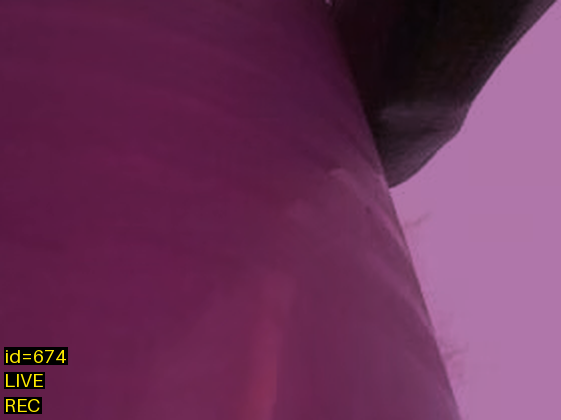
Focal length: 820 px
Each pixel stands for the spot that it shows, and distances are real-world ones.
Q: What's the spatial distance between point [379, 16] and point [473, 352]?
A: 62.6 cm.
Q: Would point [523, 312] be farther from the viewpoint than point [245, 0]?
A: Yes.
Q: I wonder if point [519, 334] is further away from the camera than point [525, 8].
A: Yes.
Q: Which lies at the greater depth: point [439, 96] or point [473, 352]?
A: Point [473, 352].
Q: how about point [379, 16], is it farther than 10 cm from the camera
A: No.
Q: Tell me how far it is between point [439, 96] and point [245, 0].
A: 1.9 cm.
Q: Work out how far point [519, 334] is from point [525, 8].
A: 63.9 cm.
